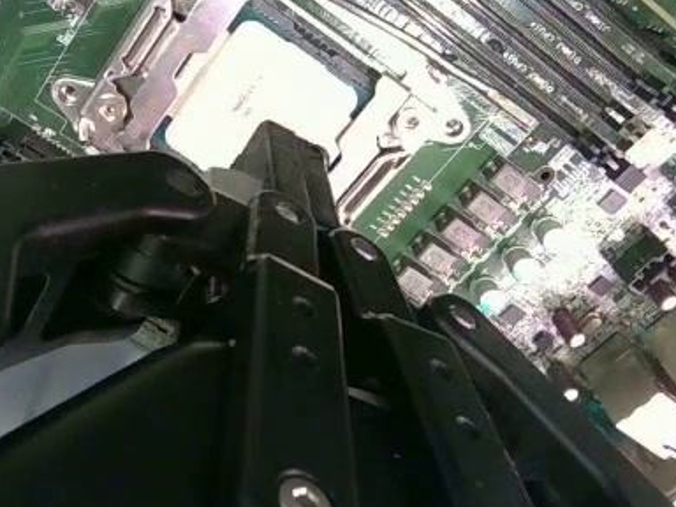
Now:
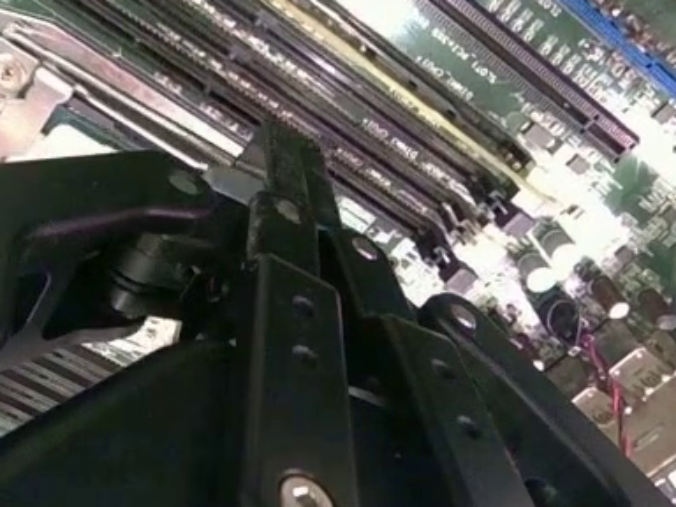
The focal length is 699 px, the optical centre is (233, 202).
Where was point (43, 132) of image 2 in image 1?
[229, 29]
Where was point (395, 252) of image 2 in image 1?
[551, 165]
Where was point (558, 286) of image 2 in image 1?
out of view
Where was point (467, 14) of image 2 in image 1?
out of view
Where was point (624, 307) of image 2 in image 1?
out of view
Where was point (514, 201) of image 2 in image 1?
out of view
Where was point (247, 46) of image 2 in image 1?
out of view
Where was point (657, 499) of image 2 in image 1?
on the gripper
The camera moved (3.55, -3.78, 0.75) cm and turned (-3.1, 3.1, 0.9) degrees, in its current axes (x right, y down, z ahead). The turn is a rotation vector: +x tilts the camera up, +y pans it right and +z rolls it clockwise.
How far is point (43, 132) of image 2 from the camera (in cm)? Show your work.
In image 1: (229, 29)
Lens distortion: small
Without the rotation = (229, 29) rotated by (3.1, -3.1, -0.9) degrees = (188, -12)
Parallax in x = 188 - 43 = 145 px
Pixels from centre = 188 - 233 = -45 px
Depth = (focal length × move right - pixels from centre × move ahead) / parallax = (699 × 3.55 - (-45) × 0.75) / 145 = (2481.45 - (-33.75)) / 145 = 2515.2 / 145 = 17.3 cm
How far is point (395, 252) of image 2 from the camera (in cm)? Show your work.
In image 1: (551, 165)
Lens distortion: small
Without the rotation = (551, 165) rotated by (3.1, -3.1, -0.9) degrees = (507, 124)
Parallax in y = 124 - 252 = -128 px
Pixels from centre = 124 - 202 = -78 px
Depth = (focal length × move down - pixels from centre × move ahead) / parallax = (699 × (-3.78) - (-78) × 0.75) / (-128) = (-2642.22 - (-58.5)) / (-128) = -2583.72 / (-128) = 20.2 cm
